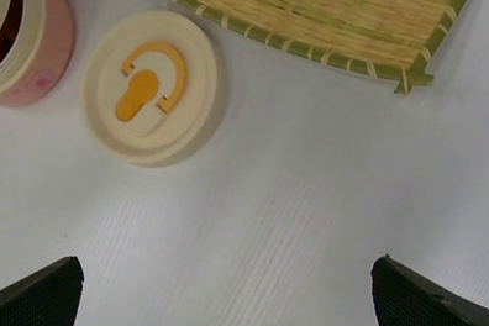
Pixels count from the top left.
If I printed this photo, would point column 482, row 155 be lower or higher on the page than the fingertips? higher
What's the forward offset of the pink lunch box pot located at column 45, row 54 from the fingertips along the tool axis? 24.2 centimetres
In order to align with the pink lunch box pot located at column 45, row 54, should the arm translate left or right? left
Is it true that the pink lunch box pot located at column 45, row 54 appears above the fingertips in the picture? yes
